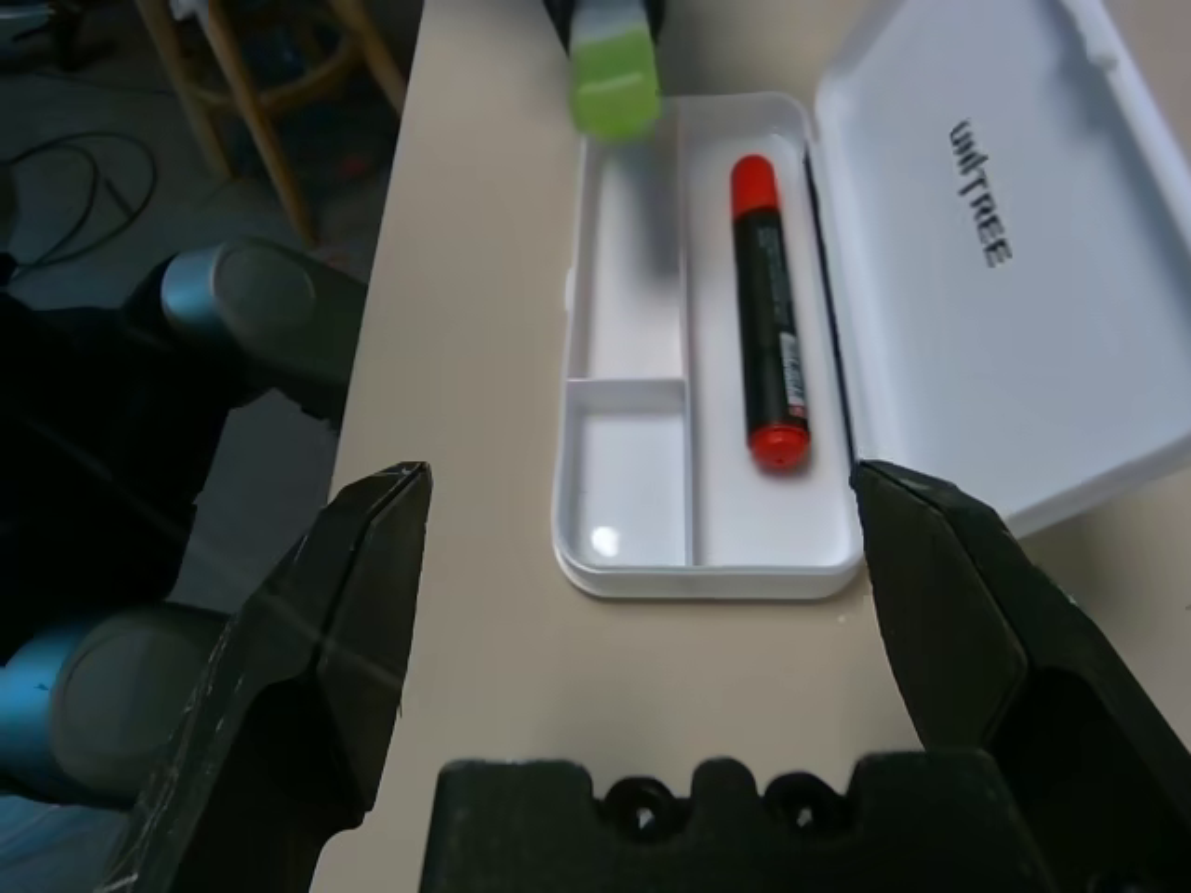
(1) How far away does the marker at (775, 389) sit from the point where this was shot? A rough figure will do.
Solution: The marker at (775, 389) sits about 21 cm away.
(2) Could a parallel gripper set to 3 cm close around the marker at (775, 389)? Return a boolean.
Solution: true
